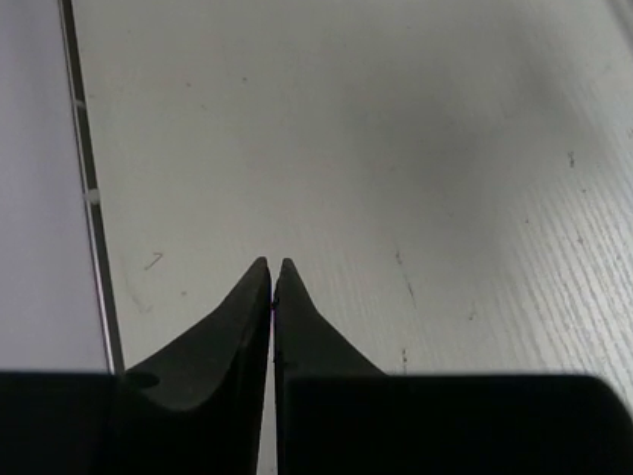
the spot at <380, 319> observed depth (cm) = 29.0
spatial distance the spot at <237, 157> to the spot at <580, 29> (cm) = 18.8
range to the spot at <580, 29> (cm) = 29.5
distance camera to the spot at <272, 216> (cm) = 31.4
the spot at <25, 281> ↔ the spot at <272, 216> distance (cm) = 15.4
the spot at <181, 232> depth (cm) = 32.5
